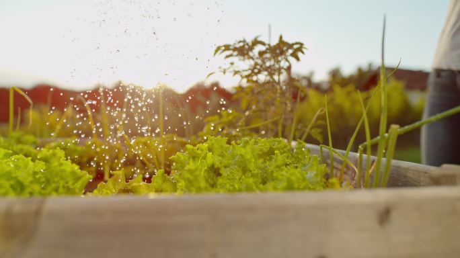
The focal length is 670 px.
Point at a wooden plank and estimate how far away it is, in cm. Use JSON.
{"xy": [397, 169], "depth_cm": 155.4}
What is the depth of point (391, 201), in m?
1.072
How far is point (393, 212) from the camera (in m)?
1.076
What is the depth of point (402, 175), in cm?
154.3
